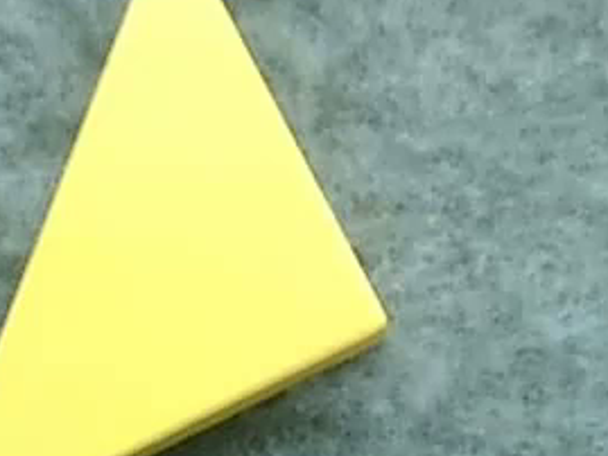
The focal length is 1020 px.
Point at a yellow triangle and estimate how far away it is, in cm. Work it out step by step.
Location: (193, 278)
Opposite edges: (42, 231), (354, 352)
Size in the image = √((354 − 42)² + (352 − 231)²) = 335 px
Actual size ≈ 4.6 cm
Depth = focal length × actual size / size in the image = 1020 × 4.6 / 335 = 14.0 cm
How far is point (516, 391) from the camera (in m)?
0.144
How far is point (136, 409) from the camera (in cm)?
13.4
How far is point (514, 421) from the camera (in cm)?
14.3
